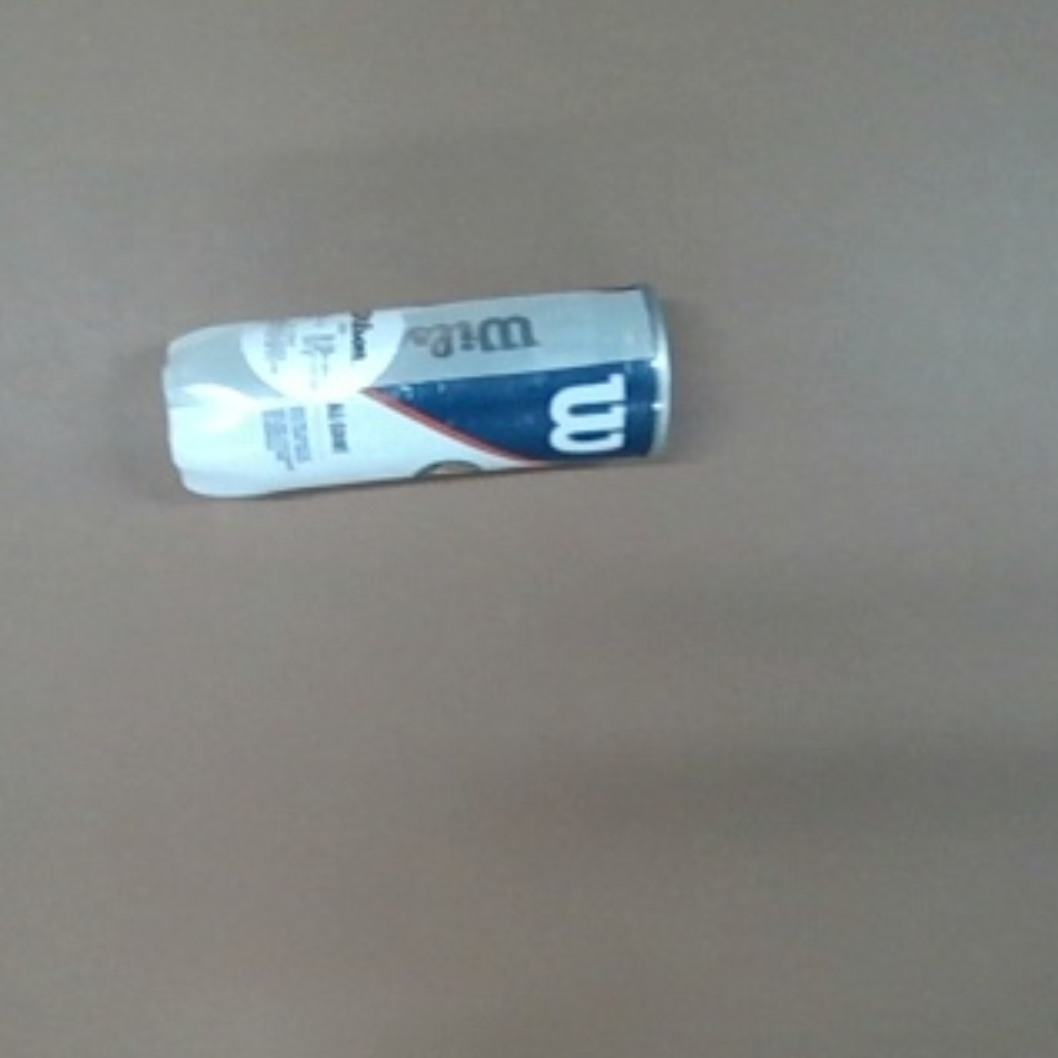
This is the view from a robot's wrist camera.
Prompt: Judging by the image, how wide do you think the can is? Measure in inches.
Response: Approximately 2.8 in.

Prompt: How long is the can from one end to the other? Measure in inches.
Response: I'd say 8.2 in.

